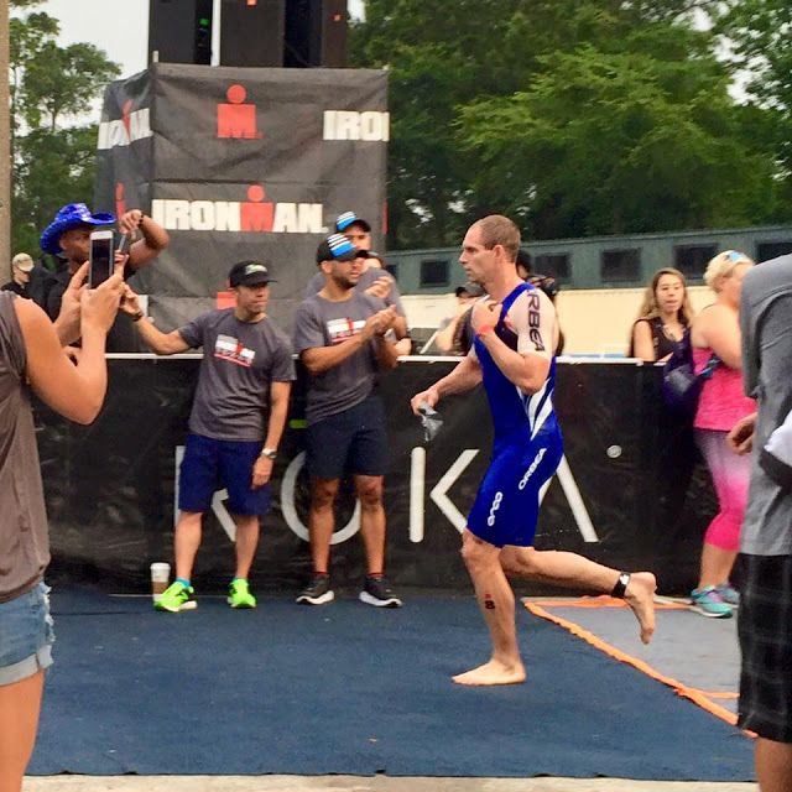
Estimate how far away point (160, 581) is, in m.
9.102
